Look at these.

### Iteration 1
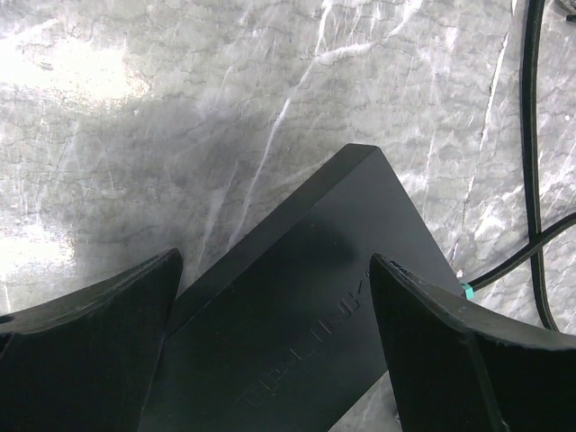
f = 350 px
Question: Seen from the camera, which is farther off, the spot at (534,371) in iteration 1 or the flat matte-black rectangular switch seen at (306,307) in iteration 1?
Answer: The flat matte-black rectangular switch seen at (306,307) in iteration 1


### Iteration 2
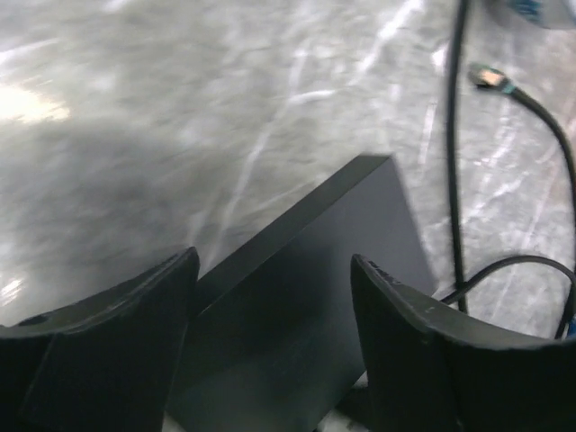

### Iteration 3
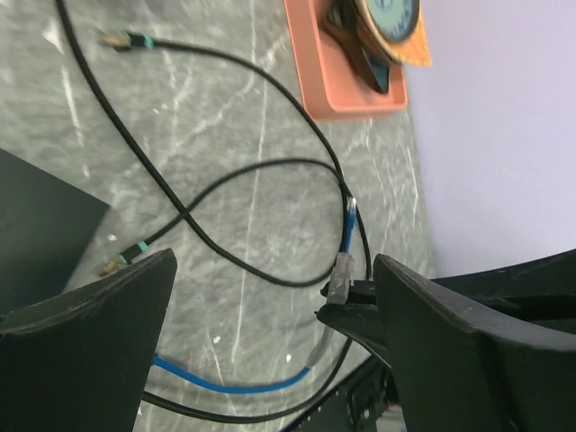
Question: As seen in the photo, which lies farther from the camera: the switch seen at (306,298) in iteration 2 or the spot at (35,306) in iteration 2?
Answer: The switch seen at (306,298) in iteration 2


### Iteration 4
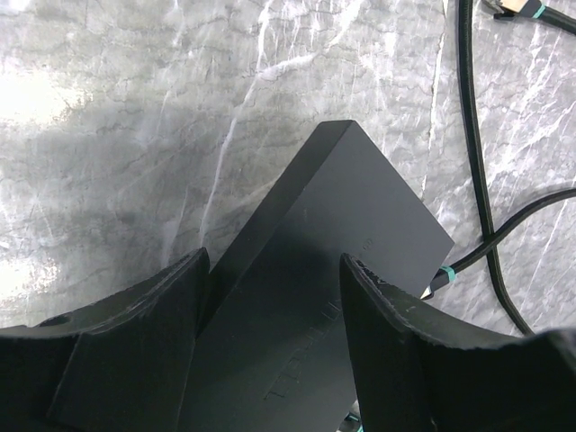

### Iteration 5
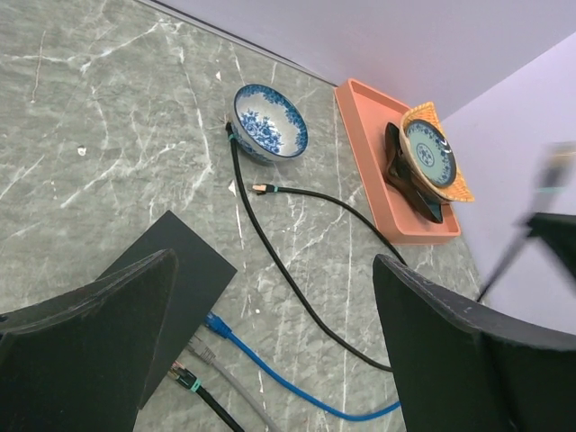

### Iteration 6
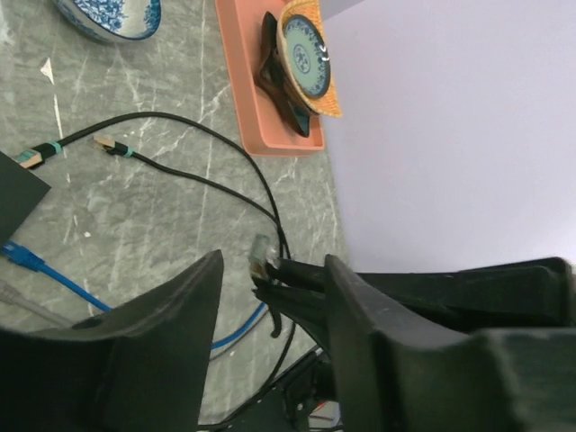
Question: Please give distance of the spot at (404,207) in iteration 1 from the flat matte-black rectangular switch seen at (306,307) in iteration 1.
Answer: 6.3 cm

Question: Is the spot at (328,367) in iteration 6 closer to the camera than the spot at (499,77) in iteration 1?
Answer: No

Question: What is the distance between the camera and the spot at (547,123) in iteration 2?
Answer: 32.3 cm

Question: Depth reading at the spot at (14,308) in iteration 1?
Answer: 13.5 cm

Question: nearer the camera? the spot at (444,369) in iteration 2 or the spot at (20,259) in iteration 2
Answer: The spot at (444,369) in iteration 2

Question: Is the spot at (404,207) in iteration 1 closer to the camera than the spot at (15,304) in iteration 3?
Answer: Yes

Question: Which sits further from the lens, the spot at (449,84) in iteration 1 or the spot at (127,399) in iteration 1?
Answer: The spot at (449,84) in iteration 1

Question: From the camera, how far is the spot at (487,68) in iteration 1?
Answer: 18.9 cm

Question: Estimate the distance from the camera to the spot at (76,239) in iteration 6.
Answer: 33.2 cm

